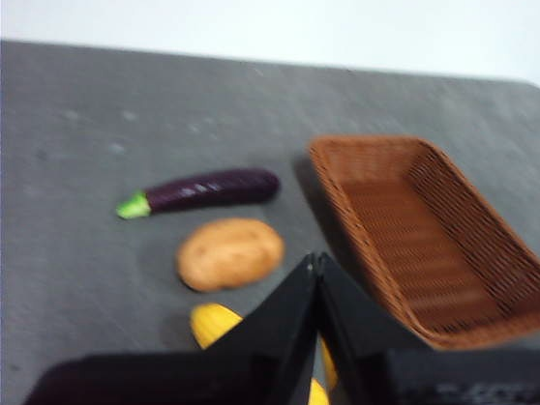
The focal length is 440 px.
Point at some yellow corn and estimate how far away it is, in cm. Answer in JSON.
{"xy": [216, 323], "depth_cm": 34.0}
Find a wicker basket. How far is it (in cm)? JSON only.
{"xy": [435, 236], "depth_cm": 53.6}
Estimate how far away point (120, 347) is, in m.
0.340
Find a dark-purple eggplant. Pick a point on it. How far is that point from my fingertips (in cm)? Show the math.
Where the fingertips would meet: pixel (316, 267), depth ≈ 13.3 cm
Dark-purple eggplant: pixel (197, 191), depth ≈ 45.5 cm
Ahead = object depth - fingertip depth = 45.5 - 13.3 = 32.2 cm
Right of the fingertips ≈ -12.3 cm
Down from the fingertips ≈ -1.3 cm
Distance = √(ahead² + right² + down²) = √(32.2² + (-12.3)² + (-1.3)²) = 34.5 cm
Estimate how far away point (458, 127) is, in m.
0.802
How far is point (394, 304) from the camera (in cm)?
37.6
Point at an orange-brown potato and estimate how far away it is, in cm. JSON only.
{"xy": [230, 252], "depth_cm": 37.6}
